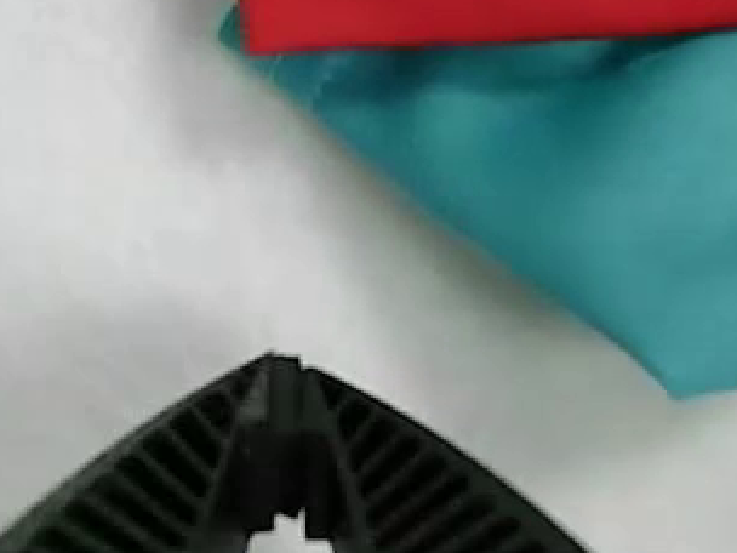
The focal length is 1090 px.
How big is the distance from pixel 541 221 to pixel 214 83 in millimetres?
58

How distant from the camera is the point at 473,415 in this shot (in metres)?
0.18

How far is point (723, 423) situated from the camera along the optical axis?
0.580ft

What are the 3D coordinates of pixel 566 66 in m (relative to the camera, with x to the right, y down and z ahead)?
(0.030, -0.032, 0.165)

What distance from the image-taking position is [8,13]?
0.17 m

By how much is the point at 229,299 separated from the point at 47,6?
56mm

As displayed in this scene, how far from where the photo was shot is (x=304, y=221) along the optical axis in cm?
17.6

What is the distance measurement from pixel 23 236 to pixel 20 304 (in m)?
0.01

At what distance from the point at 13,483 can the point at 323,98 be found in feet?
0.26

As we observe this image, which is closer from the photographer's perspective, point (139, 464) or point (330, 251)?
point (139, 464)

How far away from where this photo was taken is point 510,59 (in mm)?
165

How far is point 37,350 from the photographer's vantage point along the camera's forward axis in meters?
0.17

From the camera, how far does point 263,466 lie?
0.12 meters

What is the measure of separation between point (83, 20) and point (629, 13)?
0.280 ft

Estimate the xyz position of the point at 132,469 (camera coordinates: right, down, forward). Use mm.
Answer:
(-24, 19, 111)

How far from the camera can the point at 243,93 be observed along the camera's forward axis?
0.18m

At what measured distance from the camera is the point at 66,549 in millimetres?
100

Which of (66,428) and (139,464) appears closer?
(139,464)

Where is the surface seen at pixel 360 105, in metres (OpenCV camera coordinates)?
(-0.001, -0.026, 0.168)

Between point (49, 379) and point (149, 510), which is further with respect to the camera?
point (49, 379)

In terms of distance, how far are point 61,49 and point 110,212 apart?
2.7 cm
